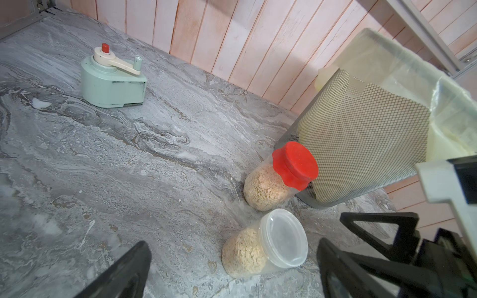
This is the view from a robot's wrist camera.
what length is the jar seen at (x=284, y=174)
(Unit: inches)
5.3 inches
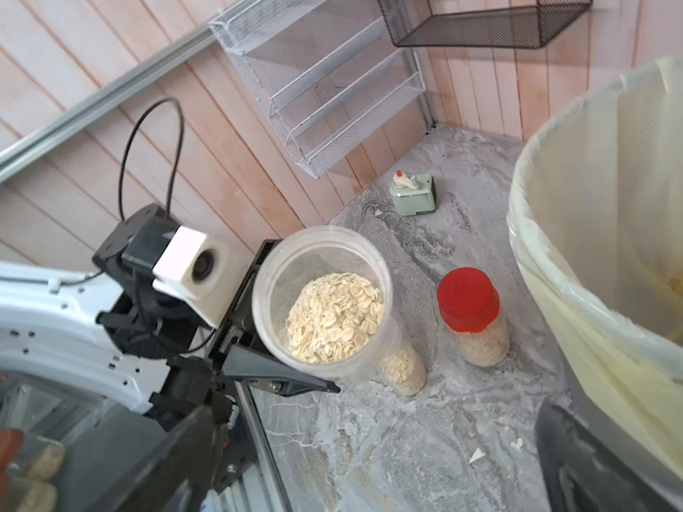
what length is the red-lidded jar seen at (x=469, y=302)
(Unit: inches)
5.2 inches
